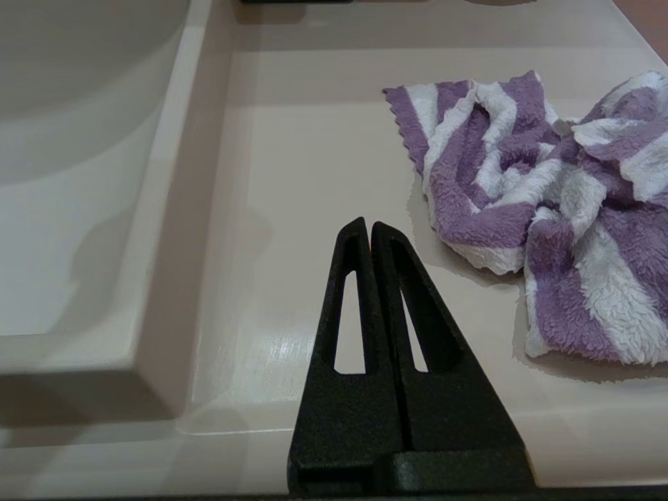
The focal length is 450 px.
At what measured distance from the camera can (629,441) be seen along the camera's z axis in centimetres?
20.1

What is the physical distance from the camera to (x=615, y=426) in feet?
0.664

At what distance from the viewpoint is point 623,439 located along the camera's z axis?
0.660 feet

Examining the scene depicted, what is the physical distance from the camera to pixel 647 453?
20.0cm

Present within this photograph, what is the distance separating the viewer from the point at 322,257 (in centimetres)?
25.3

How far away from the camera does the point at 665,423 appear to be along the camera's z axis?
202 millimetres

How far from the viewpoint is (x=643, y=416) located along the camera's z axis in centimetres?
20.3
